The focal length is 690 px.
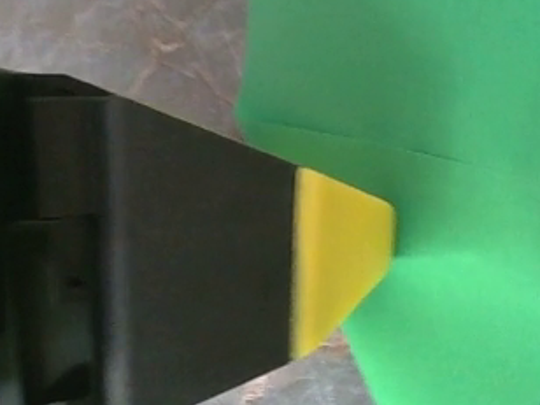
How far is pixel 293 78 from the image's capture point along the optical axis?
0.566ft

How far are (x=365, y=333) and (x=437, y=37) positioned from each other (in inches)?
2.61

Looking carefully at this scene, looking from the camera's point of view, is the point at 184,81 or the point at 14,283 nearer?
the point at 14,283

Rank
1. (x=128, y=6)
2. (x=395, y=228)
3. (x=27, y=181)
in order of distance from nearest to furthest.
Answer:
(x=27, y=181) → (x=395, y=228) → (x=128, y=6)

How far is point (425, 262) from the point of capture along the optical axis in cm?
15.0

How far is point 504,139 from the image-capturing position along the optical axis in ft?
0.451

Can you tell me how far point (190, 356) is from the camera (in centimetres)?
11.8

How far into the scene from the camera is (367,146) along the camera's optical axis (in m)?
0.159

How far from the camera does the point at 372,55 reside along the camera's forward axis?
0.516ft

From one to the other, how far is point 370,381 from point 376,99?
0.212ft

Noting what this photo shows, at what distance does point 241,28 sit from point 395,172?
0.197 ft

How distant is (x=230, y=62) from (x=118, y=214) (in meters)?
0.087

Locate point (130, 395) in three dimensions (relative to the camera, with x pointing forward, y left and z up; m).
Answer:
(0.115, 0.024, -0.033)

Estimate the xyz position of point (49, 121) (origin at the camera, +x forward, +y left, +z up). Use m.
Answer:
(0.112, 0.036, 0.013)

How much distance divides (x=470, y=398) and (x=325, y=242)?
4.9cm

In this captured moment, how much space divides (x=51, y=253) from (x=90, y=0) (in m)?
0.140

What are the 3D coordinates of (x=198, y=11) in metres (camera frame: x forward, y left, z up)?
(0.195, 0.020, 0.053)

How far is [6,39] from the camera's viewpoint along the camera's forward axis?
273 millimetres

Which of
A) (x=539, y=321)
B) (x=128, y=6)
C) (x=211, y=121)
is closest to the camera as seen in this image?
(x=539, y=321)

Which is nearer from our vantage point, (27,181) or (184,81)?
(27,181)

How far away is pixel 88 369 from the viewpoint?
12.0cm

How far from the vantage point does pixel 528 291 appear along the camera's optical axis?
0.134 metres

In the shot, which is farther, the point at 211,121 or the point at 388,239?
the point at 211,121
